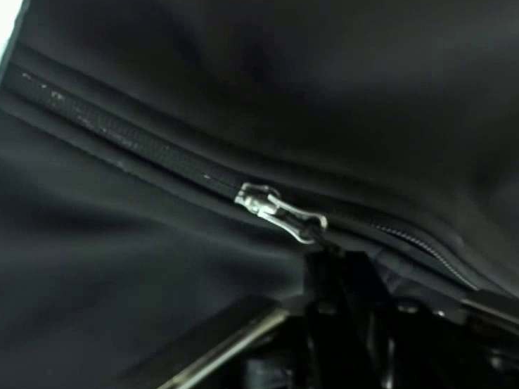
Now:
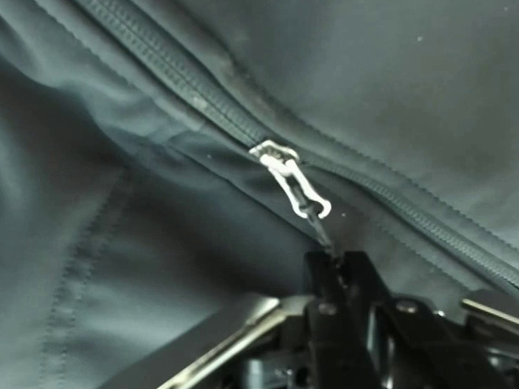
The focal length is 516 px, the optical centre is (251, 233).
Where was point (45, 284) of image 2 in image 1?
out of view
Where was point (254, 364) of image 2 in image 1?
moved
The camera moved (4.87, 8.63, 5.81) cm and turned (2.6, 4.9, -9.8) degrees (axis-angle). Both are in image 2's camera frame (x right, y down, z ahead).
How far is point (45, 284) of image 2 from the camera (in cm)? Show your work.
Same point in image 1: out of view, so can't triangulate
Depth by eye ≈ 16.2 cm
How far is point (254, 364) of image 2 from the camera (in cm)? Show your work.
Same point in image 1: it moved, so can't triangulate
Depth by eye ≈ 11.8 cm
